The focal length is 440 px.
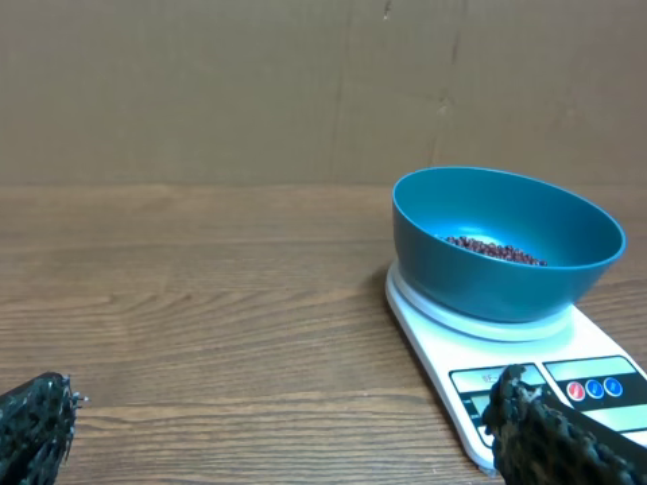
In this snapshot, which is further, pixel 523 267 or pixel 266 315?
pixel 266 315

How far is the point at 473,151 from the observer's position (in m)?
0.655

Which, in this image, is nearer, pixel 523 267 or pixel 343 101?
pixel 523 267

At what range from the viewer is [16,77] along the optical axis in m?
0.492

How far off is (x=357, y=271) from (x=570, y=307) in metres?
0.183

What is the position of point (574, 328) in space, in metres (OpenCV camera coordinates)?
(0.198, 0.068, 0.361)

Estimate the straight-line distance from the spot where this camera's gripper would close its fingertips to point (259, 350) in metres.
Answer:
0.249

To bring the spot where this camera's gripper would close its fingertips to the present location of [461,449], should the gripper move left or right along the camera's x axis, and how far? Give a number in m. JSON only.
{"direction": "right", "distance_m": 0.095}

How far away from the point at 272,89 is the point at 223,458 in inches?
17.49

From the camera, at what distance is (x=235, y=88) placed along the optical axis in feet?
1.799

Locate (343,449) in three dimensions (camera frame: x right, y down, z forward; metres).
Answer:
(0.012, 0.128, 0.271)

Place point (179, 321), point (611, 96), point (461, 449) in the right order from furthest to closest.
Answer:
point (611, 96), point (179, 321), point (461, 449)

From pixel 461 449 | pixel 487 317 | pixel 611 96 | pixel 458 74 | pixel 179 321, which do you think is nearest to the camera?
pixel 461 449

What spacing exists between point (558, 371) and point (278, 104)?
1.412ft

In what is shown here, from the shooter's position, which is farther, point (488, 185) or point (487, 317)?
point (488, 185)

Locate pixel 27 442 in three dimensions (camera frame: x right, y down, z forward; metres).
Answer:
(-0.055, 0.037, 0.076)

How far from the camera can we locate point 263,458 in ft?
0.849

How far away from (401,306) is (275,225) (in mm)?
203

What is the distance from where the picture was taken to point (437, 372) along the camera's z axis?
309mm

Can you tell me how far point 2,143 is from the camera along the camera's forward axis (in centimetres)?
52.4

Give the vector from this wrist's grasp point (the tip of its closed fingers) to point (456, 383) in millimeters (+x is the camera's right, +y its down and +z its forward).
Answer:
(98, 61, 207)

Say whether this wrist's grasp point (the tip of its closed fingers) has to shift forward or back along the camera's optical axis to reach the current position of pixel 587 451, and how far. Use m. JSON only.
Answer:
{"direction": "back", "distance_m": 0.023}

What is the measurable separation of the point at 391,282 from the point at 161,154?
1.198ft

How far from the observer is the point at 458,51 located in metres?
0.579

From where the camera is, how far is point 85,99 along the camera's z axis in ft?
1.702

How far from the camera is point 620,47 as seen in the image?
615 millimetres

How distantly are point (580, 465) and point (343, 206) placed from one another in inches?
19.90
